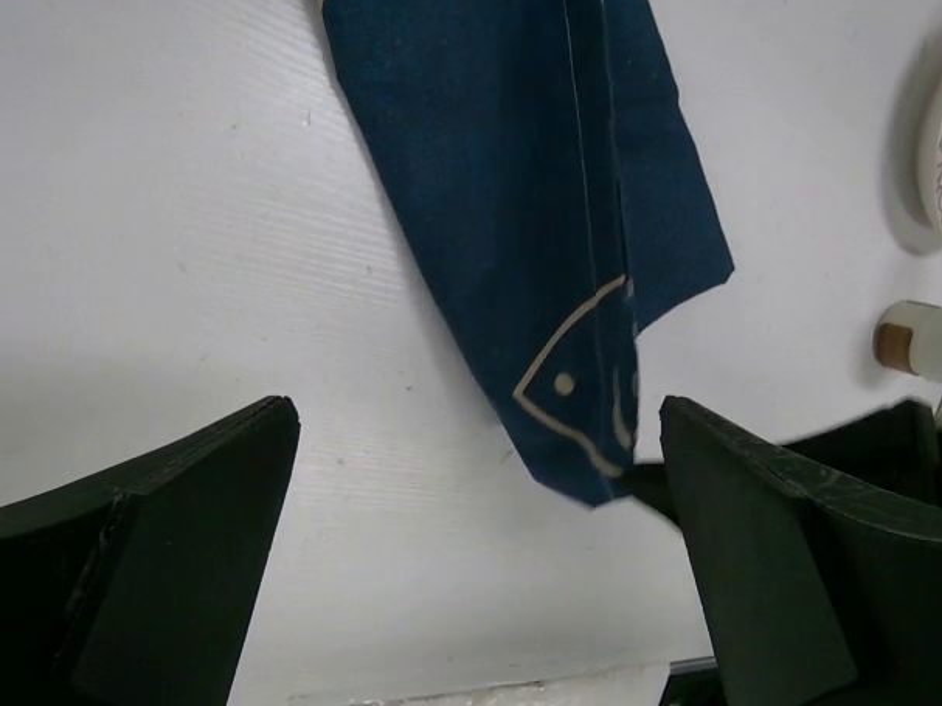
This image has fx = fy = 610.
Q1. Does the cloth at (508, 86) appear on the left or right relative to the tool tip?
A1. Hmm, right.

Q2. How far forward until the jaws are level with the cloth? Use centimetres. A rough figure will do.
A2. Around 24 cm to go.

